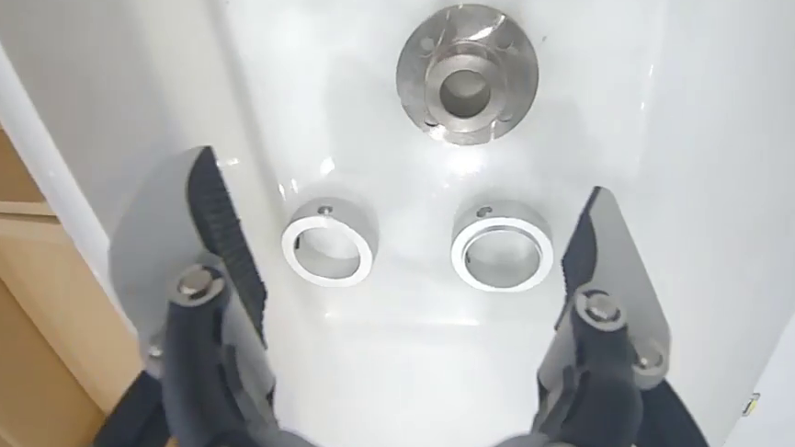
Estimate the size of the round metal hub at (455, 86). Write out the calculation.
Physical span ≈ 5.5 cm
Opposite edges: (417, 125), (517, 25)
Span in pixels = √((517 - 417)² + (125 - 25)²) = 141 px
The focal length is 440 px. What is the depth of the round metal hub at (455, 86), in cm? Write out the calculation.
Distance = focal length · physical span / span in pixels = 440 · 5.5 / 141 = 17.2 cm
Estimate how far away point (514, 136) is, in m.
0.194
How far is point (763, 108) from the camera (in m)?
0.168
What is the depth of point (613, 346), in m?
0.080
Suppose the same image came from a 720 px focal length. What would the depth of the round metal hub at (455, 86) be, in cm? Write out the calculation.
Distance = focal length · physical span / span in pixels = 720 · 5.5 / 141 = 28.1 cm
